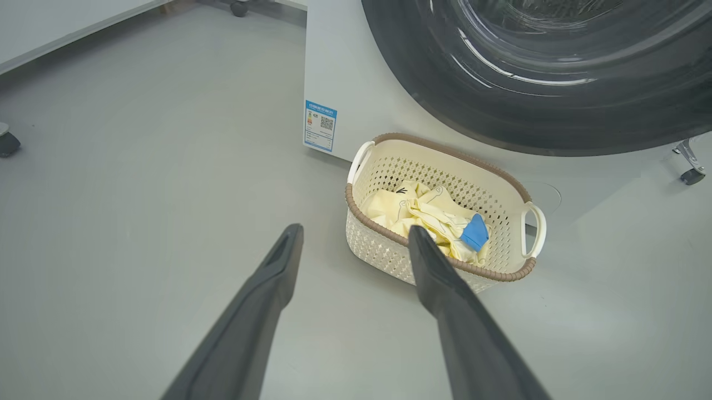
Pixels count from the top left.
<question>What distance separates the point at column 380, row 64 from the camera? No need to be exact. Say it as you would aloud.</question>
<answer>Forty-three centimetres.</answer>
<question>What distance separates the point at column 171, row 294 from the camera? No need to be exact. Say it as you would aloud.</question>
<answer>Forty centimetres.</answer>
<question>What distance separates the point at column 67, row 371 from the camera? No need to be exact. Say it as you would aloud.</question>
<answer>Thirty-two centimetres.</answer>
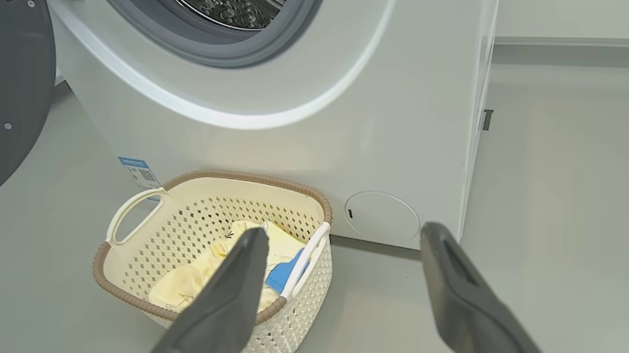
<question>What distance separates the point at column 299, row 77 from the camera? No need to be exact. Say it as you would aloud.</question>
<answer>Forty-five centimetres.</answer>
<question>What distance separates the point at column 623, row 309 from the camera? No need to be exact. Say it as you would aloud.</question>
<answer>Forty-six centimetres.</answer>
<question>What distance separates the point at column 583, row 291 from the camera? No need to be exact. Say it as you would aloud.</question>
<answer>Forty-eight centimetres.</answer>
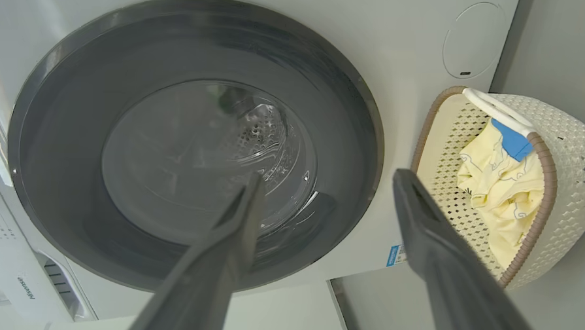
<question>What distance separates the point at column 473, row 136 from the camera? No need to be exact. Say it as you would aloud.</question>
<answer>Fifty-one centimetres.</answer>
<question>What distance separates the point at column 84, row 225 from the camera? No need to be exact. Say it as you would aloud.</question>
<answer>Forty-seven centimetres.</answer>
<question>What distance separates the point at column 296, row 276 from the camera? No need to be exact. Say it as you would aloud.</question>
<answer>Sixty-five centimetres.</answer>
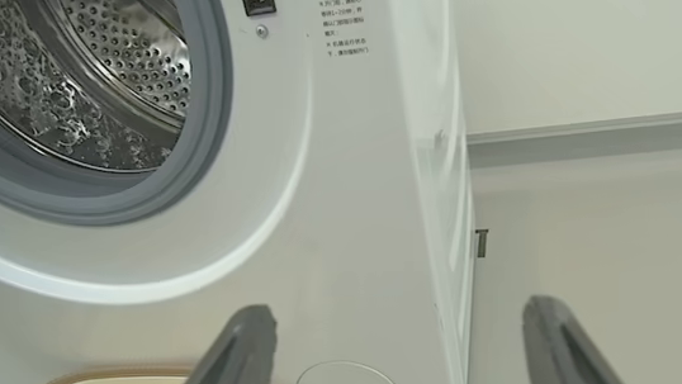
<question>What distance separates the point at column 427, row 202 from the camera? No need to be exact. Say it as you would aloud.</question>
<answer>Fifty centimetres.</answer>
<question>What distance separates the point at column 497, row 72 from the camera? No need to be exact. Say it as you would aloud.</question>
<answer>One hundred seven centimetres.</answer>
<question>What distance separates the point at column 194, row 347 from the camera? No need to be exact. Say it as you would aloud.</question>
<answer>Sixty-three centimetres.</answer>
